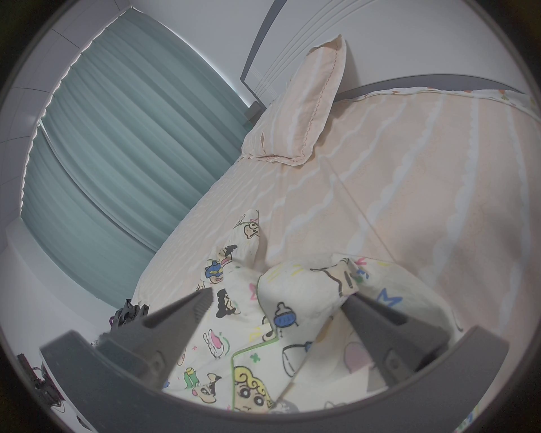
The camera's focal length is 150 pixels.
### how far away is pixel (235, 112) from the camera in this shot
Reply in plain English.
It's 47.4 inches away.

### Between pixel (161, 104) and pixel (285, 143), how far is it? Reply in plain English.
I get 55.2 inches.

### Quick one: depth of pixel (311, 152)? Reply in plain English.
It's about 11.2 inches away.

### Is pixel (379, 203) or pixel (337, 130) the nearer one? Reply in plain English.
Pixel (379, 203) is the nearer one.

